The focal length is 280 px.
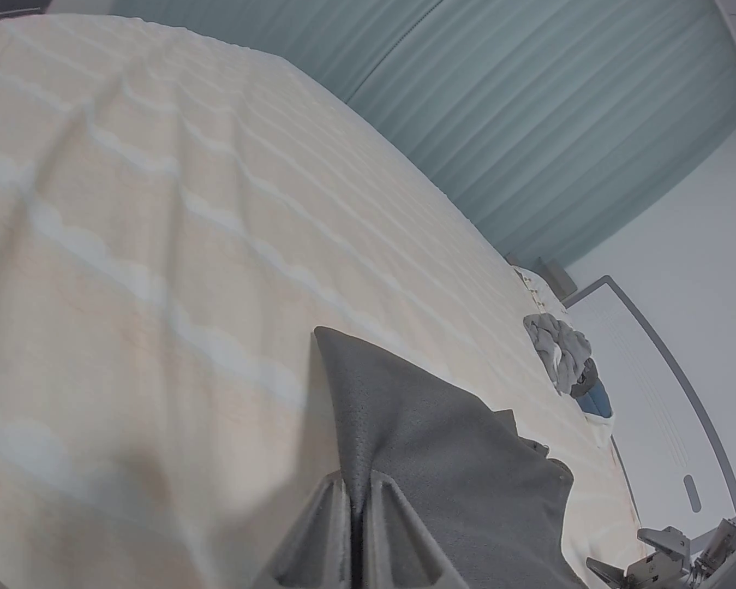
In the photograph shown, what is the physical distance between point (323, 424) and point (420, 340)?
0.134m

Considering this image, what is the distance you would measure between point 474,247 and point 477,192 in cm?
90.1

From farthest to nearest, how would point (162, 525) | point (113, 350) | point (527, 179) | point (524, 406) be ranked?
point (527, 179) > point (524, 406) > point (113, 350) > point (162, 525)

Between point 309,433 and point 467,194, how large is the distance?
1.711 m

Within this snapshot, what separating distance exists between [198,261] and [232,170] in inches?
4.23

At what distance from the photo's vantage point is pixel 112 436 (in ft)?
0.205

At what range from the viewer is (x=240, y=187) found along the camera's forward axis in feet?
0.639

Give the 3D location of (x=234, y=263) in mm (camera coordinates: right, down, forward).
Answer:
(-73, -18, 147)

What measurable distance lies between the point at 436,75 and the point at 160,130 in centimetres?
152.5

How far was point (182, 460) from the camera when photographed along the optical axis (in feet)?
0.243

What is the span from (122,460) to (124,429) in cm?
1.1

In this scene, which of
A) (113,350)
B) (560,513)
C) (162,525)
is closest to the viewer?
(162,525)

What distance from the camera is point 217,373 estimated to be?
0.104 meters

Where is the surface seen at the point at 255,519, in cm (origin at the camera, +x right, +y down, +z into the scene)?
(-4.0, 7.9, 7.7)

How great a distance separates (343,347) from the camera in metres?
0.134

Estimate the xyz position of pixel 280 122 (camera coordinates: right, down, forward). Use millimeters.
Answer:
(-115, -236, 349)

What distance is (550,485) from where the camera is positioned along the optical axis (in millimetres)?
201

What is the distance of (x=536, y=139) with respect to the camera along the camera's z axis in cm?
135.2

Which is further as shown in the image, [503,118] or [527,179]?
[527,179]

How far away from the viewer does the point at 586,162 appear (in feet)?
4.496

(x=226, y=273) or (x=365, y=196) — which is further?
(x=365, y=196)

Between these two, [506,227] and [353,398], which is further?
[506,227]

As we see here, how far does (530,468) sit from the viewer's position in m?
0.185
